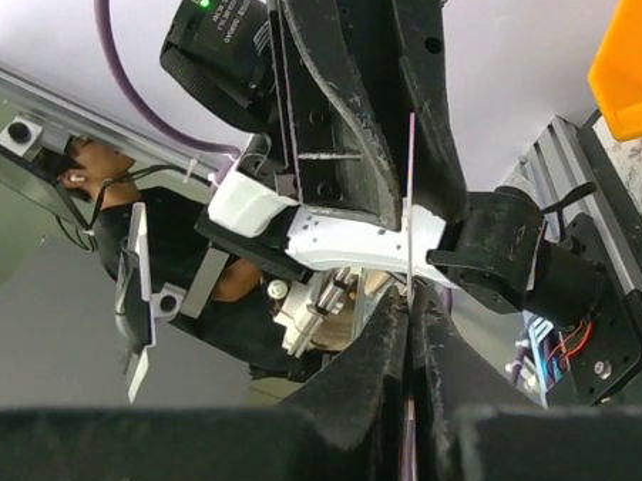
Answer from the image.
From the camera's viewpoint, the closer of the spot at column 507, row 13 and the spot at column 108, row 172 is the spot at column 507, row 13.
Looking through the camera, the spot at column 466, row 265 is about 0.459 meters away.
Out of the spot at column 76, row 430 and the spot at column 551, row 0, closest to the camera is the spot at column 76, row 430.
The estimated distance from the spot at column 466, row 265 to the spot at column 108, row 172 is 0.578 meters.
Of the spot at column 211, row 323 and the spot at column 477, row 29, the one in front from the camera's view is the spot at column 477, row 29.
